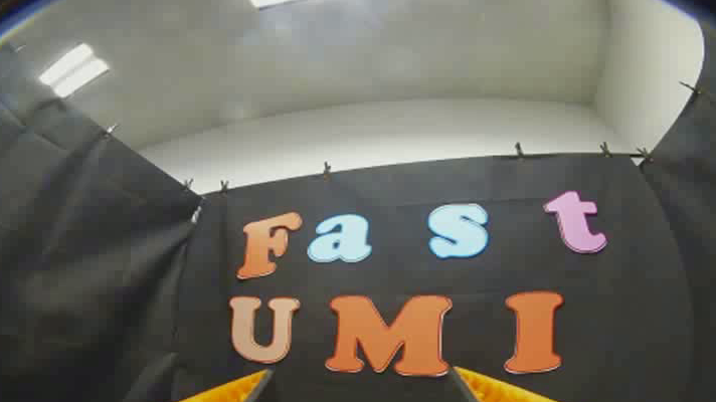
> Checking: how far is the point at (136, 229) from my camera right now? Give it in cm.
Along the camera's viewing axis, the point at (136, 229) is 107.2 centimeters out.
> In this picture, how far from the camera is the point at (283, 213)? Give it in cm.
The z-distance from the camera to the point at (283, 213) is 118.3 centimeters.
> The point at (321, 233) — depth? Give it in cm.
The point at (321, 233) has a depth from the camera of 108.6 centimeters.
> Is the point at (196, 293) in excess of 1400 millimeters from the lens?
no
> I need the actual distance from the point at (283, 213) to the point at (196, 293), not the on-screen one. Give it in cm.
From the point at (283, 213) to the point at (196, 293) it is 50.2 centimeters.
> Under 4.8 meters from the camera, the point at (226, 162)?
yes
